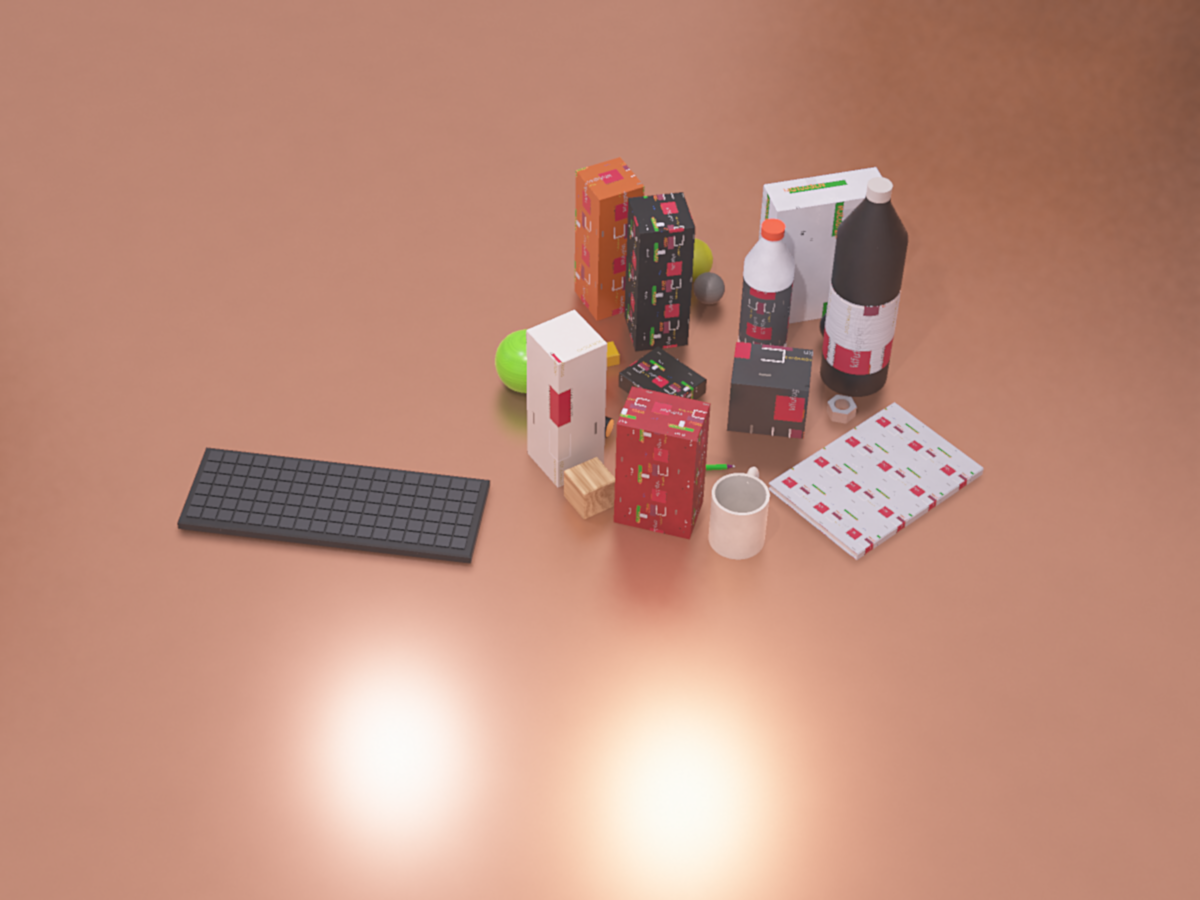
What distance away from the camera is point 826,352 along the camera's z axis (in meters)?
2.732

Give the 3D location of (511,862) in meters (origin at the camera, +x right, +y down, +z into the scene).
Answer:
(-0.093, 0.434, 2.243)

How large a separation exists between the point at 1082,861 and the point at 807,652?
0.391m

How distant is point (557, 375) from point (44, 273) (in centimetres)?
82.3

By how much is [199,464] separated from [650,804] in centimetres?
73.5

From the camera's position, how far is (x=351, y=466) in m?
2.627

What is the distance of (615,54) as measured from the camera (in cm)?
327.4

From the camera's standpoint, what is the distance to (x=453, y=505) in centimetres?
257.9

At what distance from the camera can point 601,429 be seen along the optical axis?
260.3cm

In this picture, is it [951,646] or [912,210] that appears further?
[912,210]

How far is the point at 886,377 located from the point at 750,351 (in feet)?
0.658

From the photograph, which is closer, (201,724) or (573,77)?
(201,724)

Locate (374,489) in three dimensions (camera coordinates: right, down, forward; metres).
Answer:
(-0.274, 0.048, 2.596)

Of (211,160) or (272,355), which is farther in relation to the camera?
(211,160)

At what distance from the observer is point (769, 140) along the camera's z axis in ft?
10.264

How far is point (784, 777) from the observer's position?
2.326 metres

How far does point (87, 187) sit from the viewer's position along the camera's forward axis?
3024 mm
